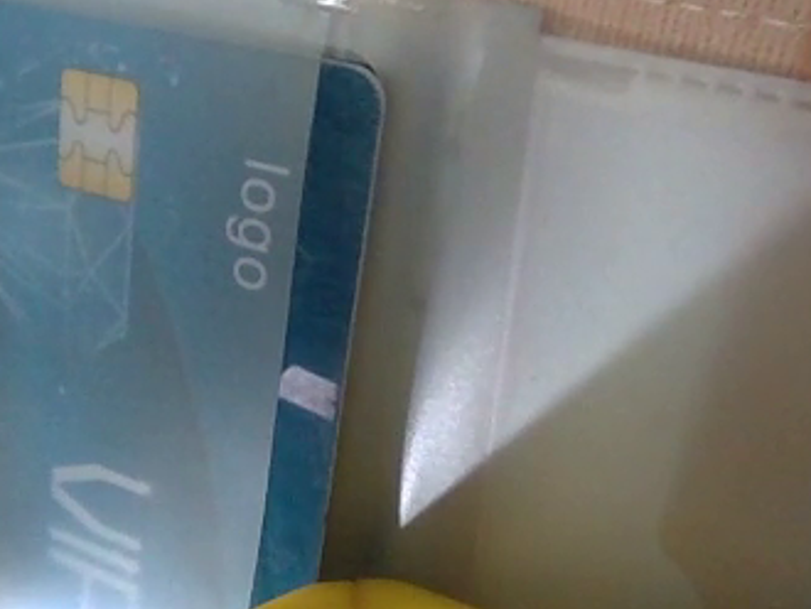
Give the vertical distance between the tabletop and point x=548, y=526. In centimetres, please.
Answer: 0.0
